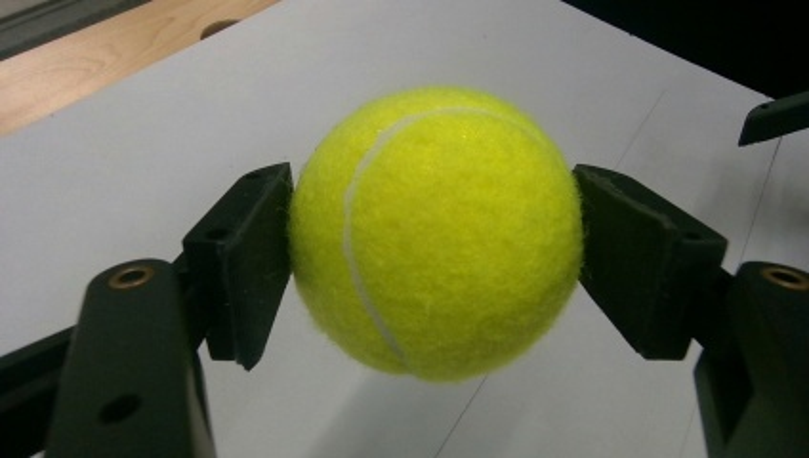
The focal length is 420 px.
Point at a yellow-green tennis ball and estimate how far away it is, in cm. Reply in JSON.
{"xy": [435, 216], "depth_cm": 8.2}
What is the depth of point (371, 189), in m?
0.08
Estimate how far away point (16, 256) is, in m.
0.20
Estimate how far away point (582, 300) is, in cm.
23.2
